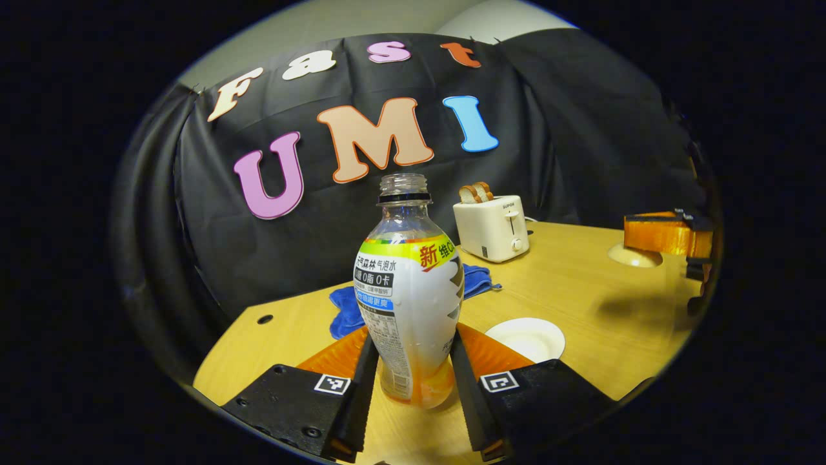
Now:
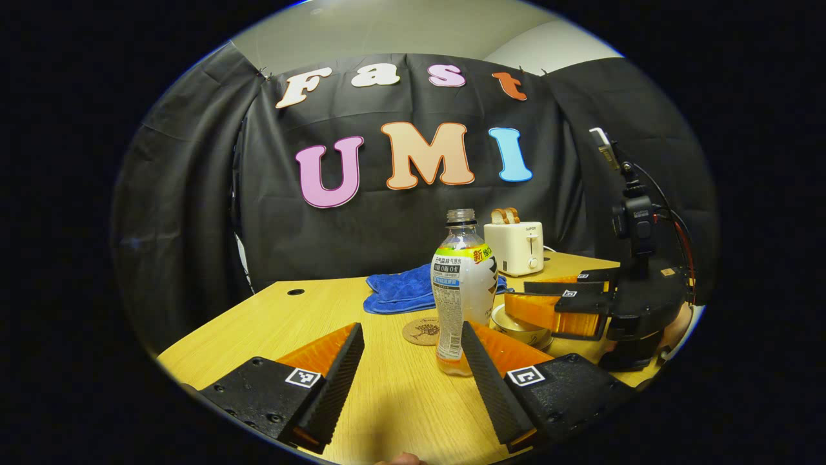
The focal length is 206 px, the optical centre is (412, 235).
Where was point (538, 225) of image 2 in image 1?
[516, 199]
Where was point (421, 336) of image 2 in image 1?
hidden
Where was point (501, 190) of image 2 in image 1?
[465, 163]
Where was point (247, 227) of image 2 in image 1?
[202, 256]
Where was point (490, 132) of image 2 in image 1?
[445, 102]
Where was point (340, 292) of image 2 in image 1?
[307, 315]
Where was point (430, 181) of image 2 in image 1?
[382, 165]
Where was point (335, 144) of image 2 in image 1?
[271, 146]
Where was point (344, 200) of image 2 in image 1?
[292, 205]
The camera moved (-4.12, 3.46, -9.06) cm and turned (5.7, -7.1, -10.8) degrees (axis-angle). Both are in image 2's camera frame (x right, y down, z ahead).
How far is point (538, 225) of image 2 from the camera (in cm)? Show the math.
Match in image 1: (516, 199)
Lens distortion: too large to triangulate
Depth by eye ~ 52.7 cm
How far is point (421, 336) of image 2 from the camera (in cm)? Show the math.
Match in image 1: hidden, so can't triangulate
Depth by eye ~ 27.7 cm
